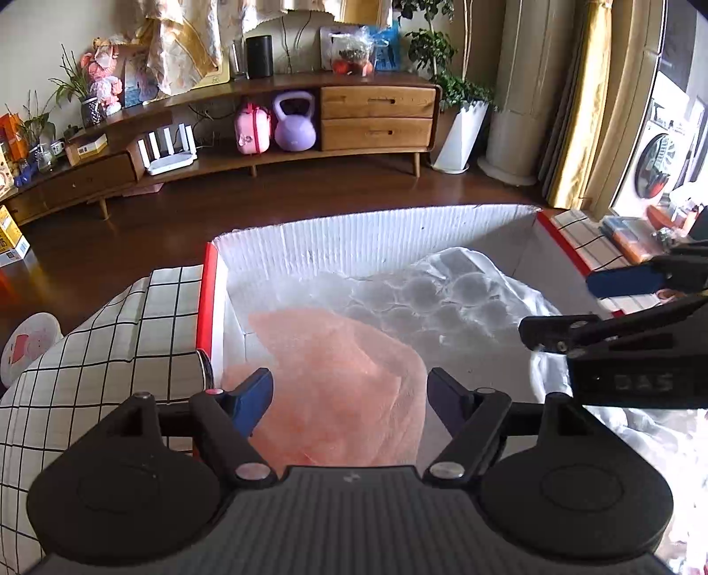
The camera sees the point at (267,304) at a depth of 26.4 centimeters.
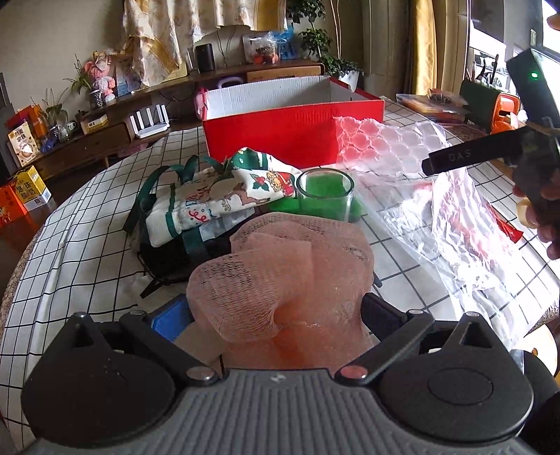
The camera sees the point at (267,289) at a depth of 13.2 centimeters.
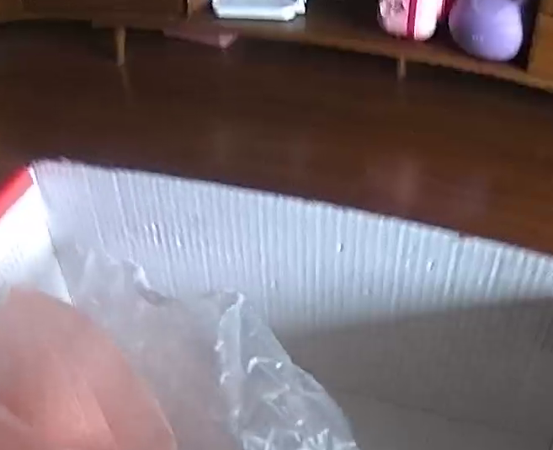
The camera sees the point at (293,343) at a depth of 30.0 centimeters.
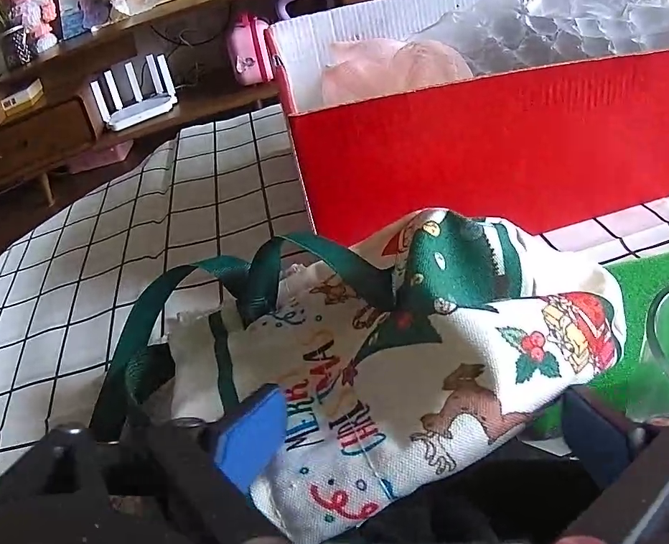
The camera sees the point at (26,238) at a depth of 44.5 centimeters.
